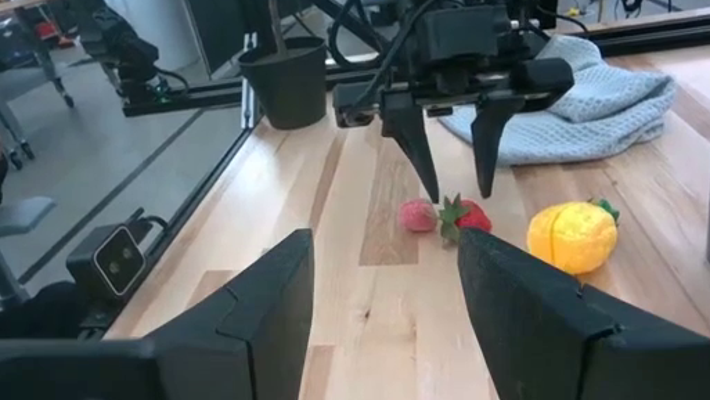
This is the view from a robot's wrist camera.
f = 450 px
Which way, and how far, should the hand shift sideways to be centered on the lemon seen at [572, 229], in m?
0.133 m to the right

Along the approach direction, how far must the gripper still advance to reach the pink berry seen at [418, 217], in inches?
around 8.9 in

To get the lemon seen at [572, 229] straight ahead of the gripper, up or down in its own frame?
down

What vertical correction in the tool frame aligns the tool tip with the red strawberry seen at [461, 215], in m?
0.096 m down

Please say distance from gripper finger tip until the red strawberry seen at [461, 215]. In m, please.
around 0.242 m

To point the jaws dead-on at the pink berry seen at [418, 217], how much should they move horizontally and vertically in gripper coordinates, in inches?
1.9 in to the right and 4.2 in down

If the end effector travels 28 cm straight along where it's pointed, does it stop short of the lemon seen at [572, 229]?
nope

